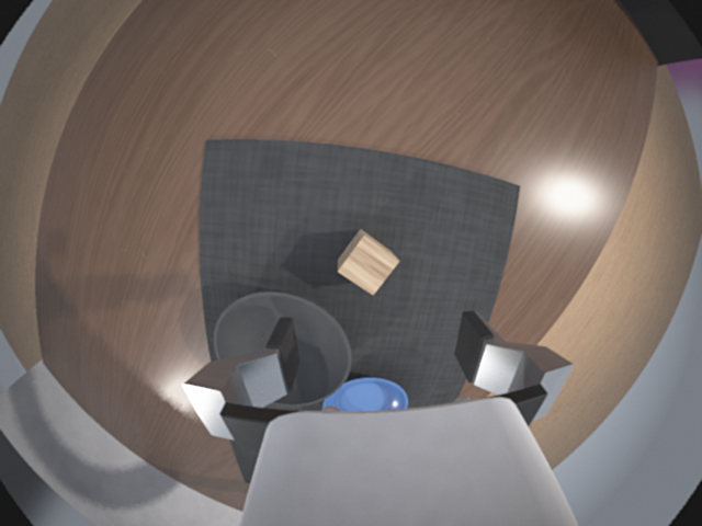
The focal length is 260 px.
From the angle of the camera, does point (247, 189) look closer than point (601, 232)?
Yes

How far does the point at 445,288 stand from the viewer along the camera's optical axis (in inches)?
10.13

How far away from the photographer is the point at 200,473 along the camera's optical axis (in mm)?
360

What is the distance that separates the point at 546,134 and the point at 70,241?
668mm

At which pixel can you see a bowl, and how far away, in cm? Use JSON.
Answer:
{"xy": [312, 338], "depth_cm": 26.0}

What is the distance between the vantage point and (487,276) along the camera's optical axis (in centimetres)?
25.6

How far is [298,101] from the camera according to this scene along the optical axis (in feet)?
0.67

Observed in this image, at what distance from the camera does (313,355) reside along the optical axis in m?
0.27

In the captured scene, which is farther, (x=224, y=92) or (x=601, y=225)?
(x=601, y=225)

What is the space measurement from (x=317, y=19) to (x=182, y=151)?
19.7 cm

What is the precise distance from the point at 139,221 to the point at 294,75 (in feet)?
0.76

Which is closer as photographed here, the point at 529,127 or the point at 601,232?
the point at 529,127

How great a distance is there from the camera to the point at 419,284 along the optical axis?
254 millimetres

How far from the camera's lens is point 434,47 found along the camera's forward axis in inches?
7.48

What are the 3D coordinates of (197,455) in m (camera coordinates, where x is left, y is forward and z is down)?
(0.298, 0.336, 0.375)

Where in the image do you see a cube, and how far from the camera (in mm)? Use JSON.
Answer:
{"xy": [366, 262], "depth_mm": 207}

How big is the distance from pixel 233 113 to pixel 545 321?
0.46 m

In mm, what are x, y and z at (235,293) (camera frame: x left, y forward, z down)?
(120, 247, 31)

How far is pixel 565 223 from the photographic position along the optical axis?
0.25 metres
